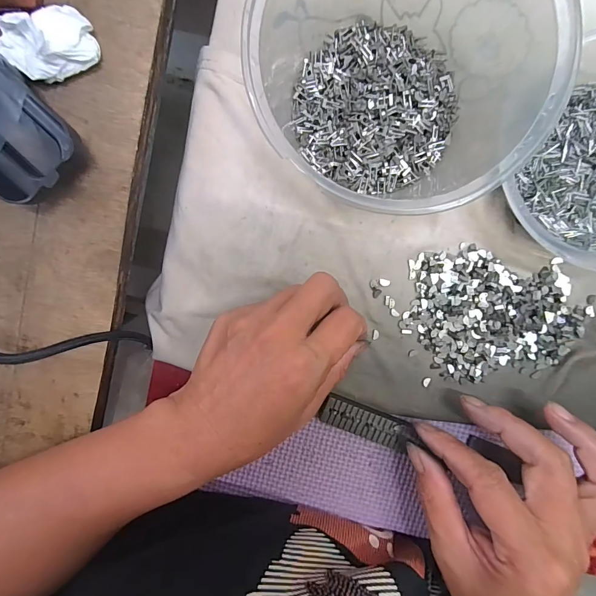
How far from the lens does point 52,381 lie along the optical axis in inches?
8.43

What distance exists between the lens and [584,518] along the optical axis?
0.627 ft

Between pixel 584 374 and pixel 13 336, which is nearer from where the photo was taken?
pixel 13 336

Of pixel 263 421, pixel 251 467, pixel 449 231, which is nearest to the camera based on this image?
pixel 263 421

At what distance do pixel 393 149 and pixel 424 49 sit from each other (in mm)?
66

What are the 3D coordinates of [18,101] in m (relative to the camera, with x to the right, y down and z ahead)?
(-0.151, -0.106, 0.179)

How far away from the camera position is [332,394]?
0.240m

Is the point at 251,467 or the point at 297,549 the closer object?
the point at 297,549

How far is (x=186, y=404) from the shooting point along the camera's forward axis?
194mm

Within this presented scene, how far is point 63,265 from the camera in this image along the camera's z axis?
20.3 centimetres

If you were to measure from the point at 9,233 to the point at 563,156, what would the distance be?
32.8cm

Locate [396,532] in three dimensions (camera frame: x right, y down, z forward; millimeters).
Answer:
(68, 164, 261)

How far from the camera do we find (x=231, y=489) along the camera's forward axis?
255 millimetres

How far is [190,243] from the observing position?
0.766ft

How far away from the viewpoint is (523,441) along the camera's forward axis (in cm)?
19.7

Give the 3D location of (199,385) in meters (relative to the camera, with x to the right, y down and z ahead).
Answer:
(-0.055, 0.048, 0.195)

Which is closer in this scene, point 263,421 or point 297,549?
point 263,421

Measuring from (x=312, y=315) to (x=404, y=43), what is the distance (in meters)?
0.172

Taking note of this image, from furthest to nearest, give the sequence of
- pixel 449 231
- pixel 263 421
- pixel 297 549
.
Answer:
pixel 449 231 → pixel 297 549 → pixel 263 421

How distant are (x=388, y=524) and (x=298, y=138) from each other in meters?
0.269

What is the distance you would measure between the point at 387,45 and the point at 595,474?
25.9 cm

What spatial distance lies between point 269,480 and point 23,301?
0.648 feet

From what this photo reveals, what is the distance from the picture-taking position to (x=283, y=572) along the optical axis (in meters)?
0.187
